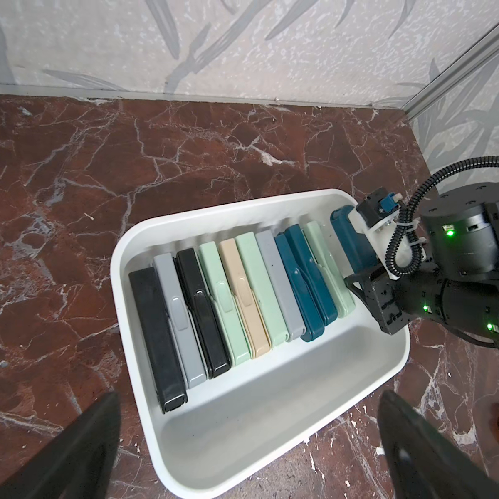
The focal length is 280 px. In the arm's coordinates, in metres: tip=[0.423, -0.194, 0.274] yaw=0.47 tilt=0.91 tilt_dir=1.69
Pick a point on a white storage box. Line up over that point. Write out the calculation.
White storage box: pixel (251, 413)
Where the gripper would land: (160, 378)
Offset right in the image ≈ 0.112 m
Offset up in the image ≈ -0.039 m
Image right, in the arm's axes = (cos(yaw), sin(yaw)) = (cos(0.47), sin(0.47)) = (0.892, 0.453)
Image up, in the arm's axes = (-sin(yaw), cos(yaw)) = (-0.453, 0.892)
Move = offset right × image right + offset up × image up = 0.112 × (0.892, 0.453) + (-0.039) × (-0.453, 0.892) = (0.118, 0.016) m
Target = tip + move = (0.423, -0.194) + (0.118, 0.016) = (0.541, -0.178) m
Distance to move = √(0.118² + 0.016²) = 0.119 m
Lined up before moving (within 0.02 m)? 0.119 ≥ 0.02, so no
